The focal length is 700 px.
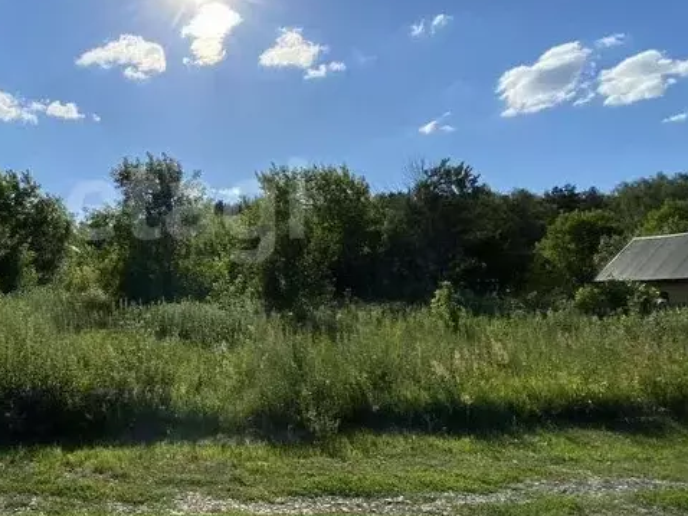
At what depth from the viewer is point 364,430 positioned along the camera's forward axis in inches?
370

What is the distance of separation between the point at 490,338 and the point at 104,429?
24.4 ft

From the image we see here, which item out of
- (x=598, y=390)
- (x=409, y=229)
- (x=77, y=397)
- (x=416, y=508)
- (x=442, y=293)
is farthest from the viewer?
(x=409, y=229)

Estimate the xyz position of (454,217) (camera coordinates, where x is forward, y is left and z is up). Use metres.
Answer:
(33.30, -4.59, 1.87)

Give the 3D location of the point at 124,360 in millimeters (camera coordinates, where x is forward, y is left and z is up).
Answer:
(9687, 3121, -1462)

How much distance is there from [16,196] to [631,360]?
29014mm

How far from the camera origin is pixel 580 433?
33.5ft

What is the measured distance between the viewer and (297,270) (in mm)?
19513

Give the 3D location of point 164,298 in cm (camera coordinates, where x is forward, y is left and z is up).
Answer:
(2623, 688, -156)

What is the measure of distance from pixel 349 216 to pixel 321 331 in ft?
39.5

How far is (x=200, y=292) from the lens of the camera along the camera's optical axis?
2598 cm

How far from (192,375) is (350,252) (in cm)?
1689

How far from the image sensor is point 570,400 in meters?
11.2

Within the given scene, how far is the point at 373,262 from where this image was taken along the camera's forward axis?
93.7ft

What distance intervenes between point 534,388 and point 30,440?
709 cm

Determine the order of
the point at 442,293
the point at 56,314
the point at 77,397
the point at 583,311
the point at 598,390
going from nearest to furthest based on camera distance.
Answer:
the point at 77,397 < the point at 598,390 < the point at 56,314 < the point at 442,293 < the point at 583,311

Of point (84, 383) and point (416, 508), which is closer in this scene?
point (416, 508)

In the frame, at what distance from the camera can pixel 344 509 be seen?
636cm

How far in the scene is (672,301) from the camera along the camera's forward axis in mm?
41523

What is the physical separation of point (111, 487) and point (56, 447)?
5.45 feet

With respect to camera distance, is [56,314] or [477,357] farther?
[56,314]

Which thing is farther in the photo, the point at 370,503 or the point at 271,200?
the point at 271,200

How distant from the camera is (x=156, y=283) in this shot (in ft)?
88.4
